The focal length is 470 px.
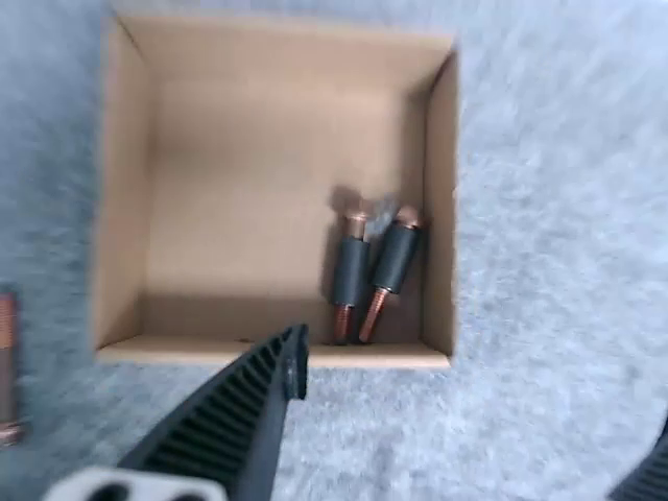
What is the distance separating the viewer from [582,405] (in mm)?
271

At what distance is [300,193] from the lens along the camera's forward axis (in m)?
0.267

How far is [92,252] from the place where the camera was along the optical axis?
25.5cm

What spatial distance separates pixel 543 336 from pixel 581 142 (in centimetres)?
12.1

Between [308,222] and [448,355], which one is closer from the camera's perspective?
[448,355]

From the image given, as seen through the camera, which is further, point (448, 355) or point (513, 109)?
point (513, 109)

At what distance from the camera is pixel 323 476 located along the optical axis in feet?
0.833

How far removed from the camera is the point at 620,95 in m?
0.295

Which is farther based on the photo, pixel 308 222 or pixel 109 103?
pixel 308 222

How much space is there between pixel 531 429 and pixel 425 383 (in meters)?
0.066

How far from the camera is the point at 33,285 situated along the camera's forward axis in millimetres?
250

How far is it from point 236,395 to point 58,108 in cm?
23.7

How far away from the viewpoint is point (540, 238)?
28.1cm

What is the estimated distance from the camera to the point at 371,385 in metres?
0.262

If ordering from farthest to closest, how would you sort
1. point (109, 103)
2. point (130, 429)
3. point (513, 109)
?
point (513, 109) → point (130, 429) → point (109, 103)

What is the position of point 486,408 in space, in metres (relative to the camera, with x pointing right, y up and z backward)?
(0.080, -0.089, -0.266)

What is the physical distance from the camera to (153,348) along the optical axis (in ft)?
0.720

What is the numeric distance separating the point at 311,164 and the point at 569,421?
20.8 cm

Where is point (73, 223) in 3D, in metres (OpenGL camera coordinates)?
(-0.147, 0.015, -0.255)

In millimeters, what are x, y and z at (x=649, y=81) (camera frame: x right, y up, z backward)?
(192, 107, -298)

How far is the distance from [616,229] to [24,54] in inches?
13.98

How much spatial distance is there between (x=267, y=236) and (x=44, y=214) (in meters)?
0.119

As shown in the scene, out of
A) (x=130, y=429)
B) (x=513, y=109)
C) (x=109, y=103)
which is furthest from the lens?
(x=513, y=109)
